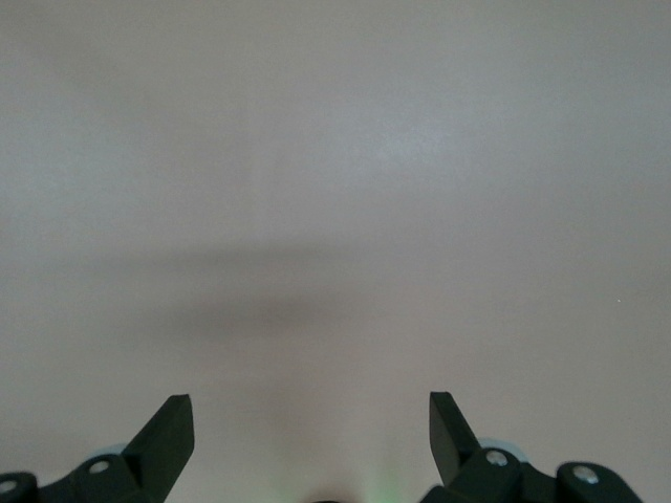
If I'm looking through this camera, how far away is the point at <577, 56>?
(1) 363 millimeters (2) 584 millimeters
2

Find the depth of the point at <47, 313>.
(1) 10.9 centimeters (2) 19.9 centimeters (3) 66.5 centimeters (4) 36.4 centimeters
3

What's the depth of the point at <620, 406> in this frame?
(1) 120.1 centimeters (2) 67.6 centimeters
2

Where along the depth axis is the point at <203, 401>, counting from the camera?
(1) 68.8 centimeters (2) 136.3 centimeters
1

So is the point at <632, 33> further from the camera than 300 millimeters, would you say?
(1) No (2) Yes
2

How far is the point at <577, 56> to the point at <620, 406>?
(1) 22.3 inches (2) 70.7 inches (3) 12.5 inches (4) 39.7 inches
1

